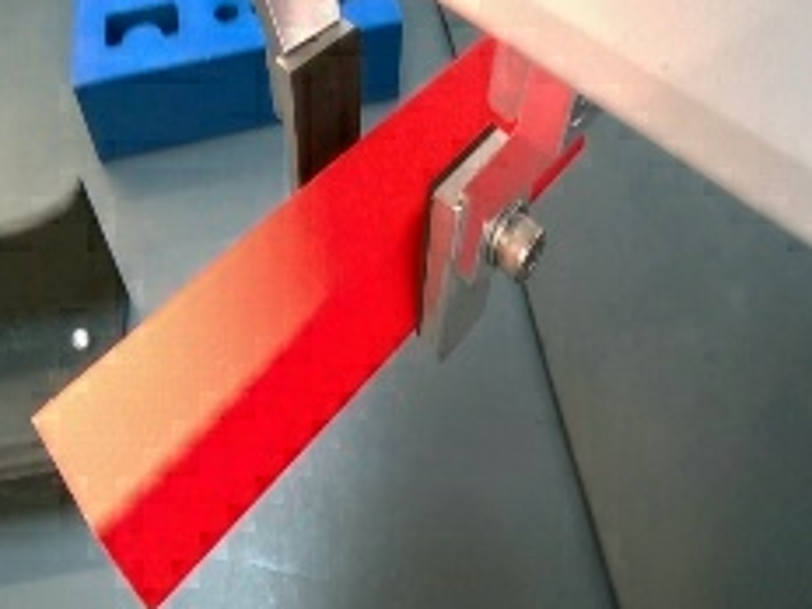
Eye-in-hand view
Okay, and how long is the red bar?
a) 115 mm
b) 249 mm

a) 115 mm

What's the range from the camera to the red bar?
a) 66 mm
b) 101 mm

b) 101 mm

